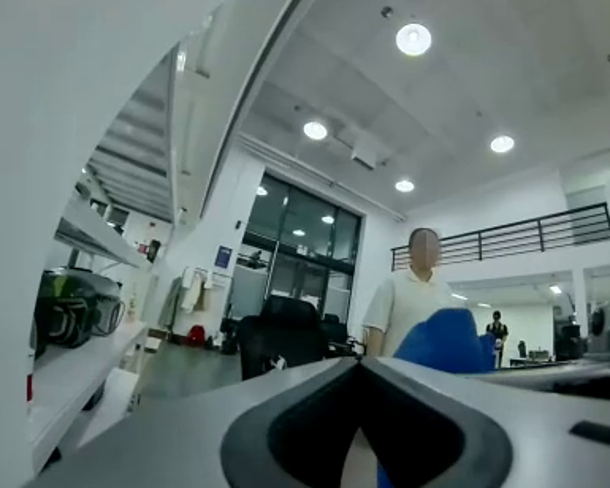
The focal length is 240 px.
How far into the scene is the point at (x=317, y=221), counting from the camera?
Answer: 6.99 m.
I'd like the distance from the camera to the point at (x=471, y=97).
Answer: 3.85 m.
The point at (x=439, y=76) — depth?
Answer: 3.80 m.
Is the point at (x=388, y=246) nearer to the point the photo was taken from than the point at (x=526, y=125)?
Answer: No.
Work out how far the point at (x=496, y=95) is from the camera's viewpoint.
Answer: 3.53 m.
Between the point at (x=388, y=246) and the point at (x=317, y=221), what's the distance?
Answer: 2.59 m.
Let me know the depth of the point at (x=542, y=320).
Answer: 4.82 m.
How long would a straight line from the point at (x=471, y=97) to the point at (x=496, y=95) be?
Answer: 0.56 m.
